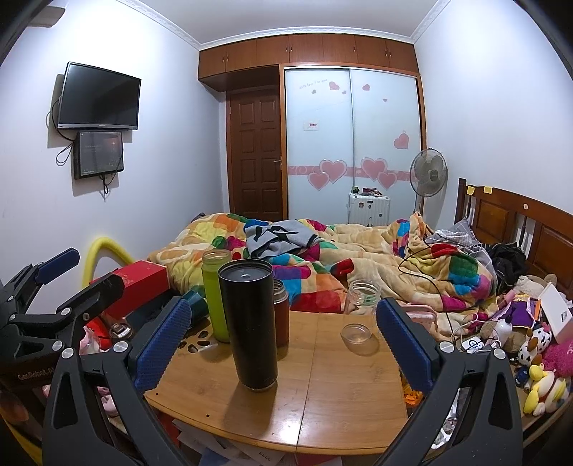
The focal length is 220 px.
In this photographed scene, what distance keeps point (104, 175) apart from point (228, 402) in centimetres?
157.3

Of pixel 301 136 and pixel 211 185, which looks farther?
pixel 211 185

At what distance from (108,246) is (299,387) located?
152.4 centimetres

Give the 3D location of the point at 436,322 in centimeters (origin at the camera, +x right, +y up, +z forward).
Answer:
(47.6, -25.9, 52.2)

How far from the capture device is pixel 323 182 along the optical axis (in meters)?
2.30

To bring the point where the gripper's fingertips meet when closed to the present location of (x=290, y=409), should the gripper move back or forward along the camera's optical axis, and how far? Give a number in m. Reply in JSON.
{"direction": "forward", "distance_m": 0.131}

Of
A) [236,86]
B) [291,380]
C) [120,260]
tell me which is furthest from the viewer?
[236,86]

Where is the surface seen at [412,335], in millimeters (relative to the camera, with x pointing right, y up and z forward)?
(58, -43, 79)

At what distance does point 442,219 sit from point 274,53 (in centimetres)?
247.5

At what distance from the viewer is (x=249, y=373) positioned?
273 millimetres

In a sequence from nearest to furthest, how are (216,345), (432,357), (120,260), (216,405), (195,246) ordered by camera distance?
(432,357) → (216,405) → (216,345) → (195,246) → (120,260)

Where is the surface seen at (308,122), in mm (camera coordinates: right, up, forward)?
(288, 1232, 2130)

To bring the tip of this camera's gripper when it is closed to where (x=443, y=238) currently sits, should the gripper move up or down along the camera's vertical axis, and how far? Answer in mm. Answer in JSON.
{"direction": "up", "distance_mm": 36}

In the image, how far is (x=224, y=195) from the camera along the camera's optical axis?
3199 mm

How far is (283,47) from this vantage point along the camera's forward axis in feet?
5.90

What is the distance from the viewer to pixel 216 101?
2.66 metres

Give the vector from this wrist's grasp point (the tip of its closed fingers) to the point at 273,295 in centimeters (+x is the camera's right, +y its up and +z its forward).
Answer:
(-1.1, -3.1, 12.7)

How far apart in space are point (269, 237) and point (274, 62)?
83.46 inches

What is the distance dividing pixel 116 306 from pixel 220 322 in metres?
0.42

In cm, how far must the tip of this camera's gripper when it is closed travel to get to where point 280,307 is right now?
25.5

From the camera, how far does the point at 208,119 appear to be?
2519mm

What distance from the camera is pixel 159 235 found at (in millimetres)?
1829

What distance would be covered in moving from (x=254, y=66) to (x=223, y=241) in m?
2.09

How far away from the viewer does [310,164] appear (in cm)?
227.4

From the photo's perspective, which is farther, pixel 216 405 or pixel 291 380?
pixel 291 380

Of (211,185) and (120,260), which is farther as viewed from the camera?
(211,185)

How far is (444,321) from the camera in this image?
0.57 m
